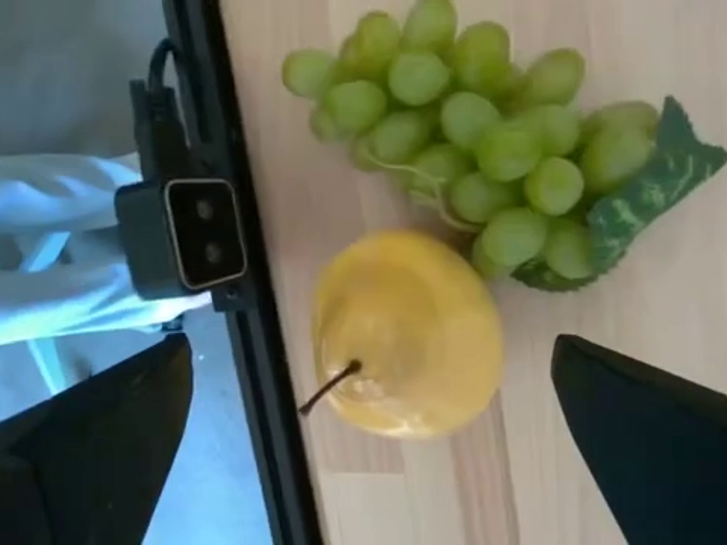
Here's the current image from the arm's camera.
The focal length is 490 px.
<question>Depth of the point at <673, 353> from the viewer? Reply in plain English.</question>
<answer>The camera sees the point at <673, 353> at a depth of 18.9 cm.</answer>
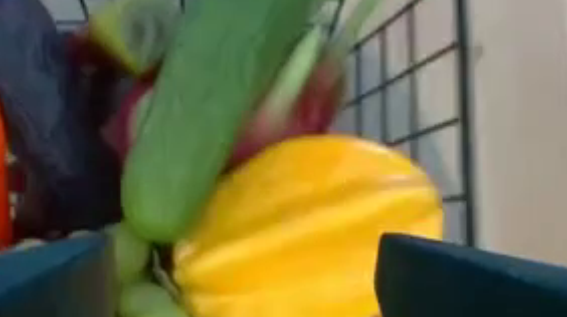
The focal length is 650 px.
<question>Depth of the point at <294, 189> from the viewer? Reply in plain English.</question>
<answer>The camera sees the point at <294, 189> at a depth of 22.5 cm.</answer>
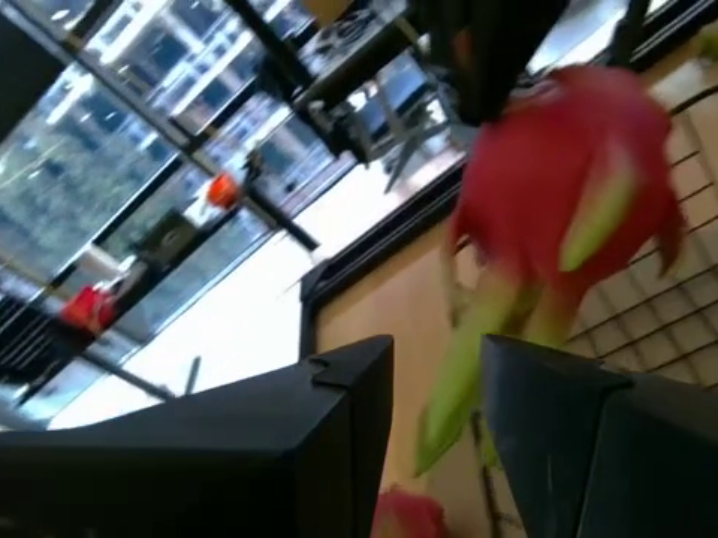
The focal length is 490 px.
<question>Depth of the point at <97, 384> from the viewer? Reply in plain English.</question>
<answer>The camera sees the point at <97, 384> at a depth of 367.9 cm.</answer>
